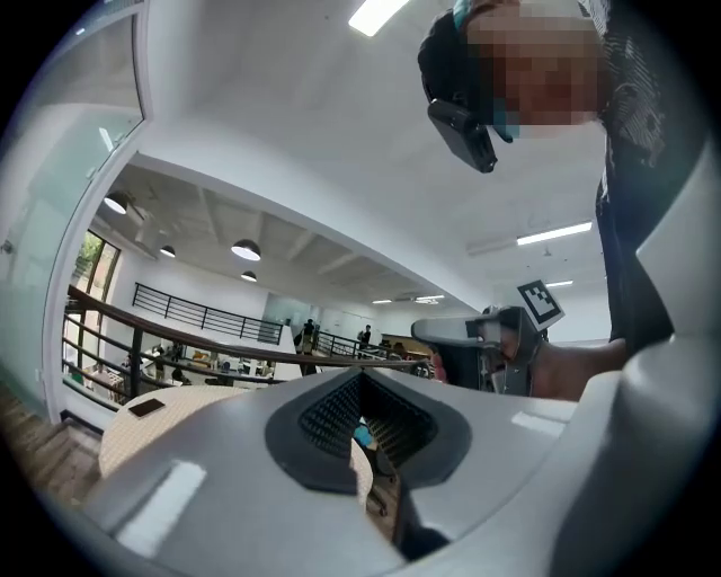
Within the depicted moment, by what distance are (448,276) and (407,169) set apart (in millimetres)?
2092

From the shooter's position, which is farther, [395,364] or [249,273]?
[249,273]

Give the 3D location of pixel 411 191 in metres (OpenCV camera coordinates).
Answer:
(0.925, -1.708, 2.745)

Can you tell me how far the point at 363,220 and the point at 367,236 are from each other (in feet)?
0.669

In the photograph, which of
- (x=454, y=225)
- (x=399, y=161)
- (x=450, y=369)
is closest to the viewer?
(x=450, y=369)

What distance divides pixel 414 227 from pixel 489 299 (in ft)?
14.319

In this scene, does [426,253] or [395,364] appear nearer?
[395,364]

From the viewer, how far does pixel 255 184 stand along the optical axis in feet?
3.972

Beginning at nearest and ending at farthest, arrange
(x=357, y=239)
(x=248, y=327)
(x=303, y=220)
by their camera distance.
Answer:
(x=303, y=220) < (x=357, y=239) < (x=248, y=327)

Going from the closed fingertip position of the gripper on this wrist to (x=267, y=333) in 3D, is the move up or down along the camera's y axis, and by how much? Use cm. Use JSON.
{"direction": "down", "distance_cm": 196.6}

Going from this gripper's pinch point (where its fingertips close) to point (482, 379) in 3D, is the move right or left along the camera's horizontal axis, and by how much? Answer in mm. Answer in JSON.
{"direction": "right", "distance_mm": 149}

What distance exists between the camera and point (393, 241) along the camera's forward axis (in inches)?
86.29

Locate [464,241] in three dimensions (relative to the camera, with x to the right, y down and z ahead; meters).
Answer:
(2.611, -1.111, 3.784)

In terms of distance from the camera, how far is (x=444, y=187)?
8.414 ft

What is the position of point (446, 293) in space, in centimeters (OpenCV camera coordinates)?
(163.6, 14.2, 300.6)

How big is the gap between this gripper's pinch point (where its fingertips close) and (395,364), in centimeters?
209.9

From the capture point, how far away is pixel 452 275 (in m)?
3.215

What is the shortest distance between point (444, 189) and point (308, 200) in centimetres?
244.2

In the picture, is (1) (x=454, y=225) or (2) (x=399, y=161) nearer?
(2) (x=399, y=161)

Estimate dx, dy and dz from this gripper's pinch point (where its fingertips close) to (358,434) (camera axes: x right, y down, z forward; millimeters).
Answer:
(-18, 1126, 985)

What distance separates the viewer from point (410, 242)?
8.114 ft

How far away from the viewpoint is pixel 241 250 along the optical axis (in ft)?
8.272

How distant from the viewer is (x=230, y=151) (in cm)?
108.3

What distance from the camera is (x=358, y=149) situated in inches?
81.71

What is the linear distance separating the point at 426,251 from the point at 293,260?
579.1cm

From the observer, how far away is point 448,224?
11.061 feet

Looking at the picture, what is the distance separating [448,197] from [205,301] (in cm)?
840.9
